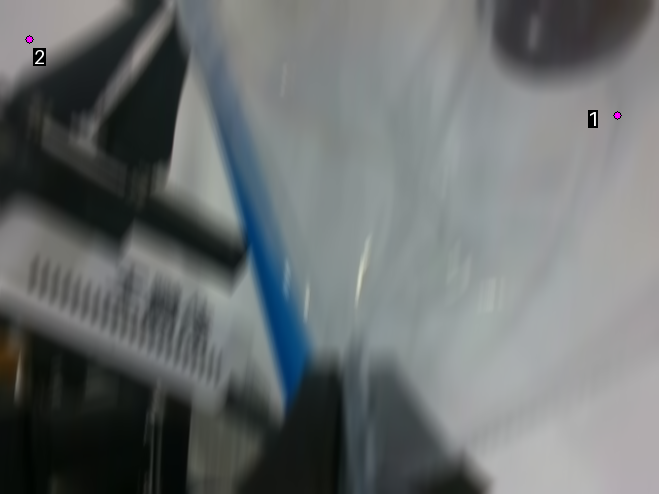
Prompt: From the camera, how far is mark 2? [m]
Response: roughly 0.674 metres

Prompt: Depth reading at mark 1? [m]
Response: roughly 0.197 metres

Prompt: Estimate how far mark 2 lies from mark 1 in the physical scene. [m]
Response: roughly 0.656 metres

